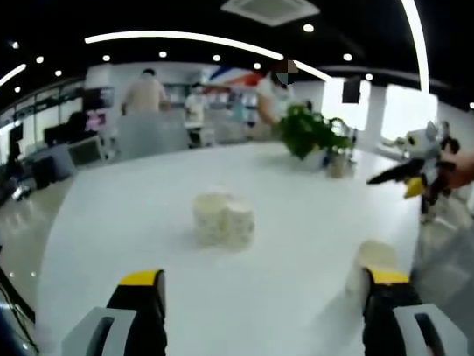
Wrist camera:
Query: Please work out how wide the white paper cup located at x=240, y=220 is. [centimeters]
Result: About 5.2 centimeters
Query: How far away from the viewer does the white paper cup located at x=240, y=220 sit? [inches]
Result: About 13.0 inches
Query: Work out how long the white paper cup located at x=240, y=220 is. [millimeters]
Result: About 95 millimeters
